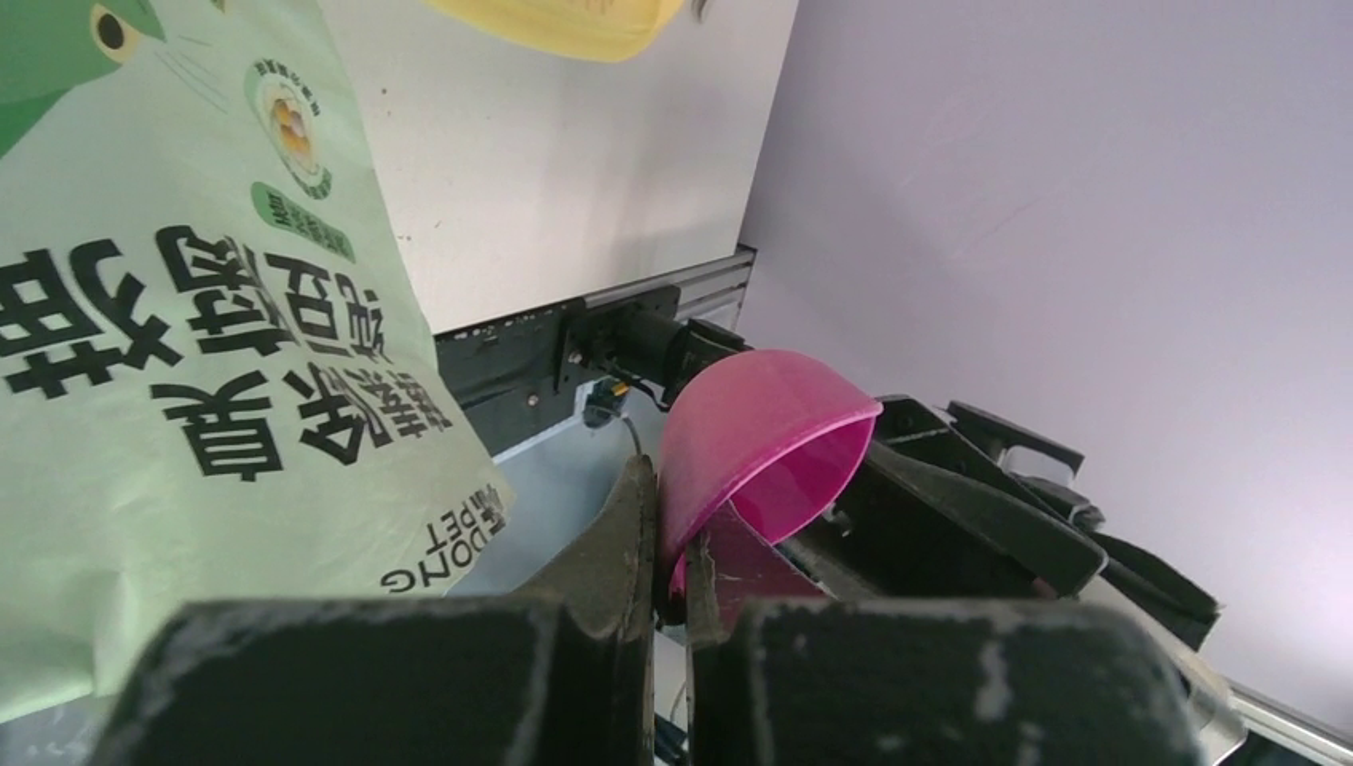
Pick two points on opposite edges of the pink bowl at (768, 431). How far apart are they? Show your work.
True span: about 3.9 cm
Edges: (661, 510), (851, 383)
Span in pixels = sqrt((851 - 661)^2 + (510 - 383)^2) = 229 px
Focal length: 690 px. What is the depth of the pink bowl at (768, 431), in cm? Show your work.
Distance = focal length * true span / span in pixels = 690 * 3.9 / 229 = 11.8 cm
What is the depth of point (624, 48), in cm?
37.2
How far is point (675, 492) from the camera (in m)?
0.112
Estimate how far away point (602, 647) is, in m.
0.045
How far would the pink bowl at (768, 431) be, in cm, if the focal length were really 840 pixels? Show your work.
Distance = focal length * true span / span in pixels = 840 * 3.9 / 229 = 14.3 cm
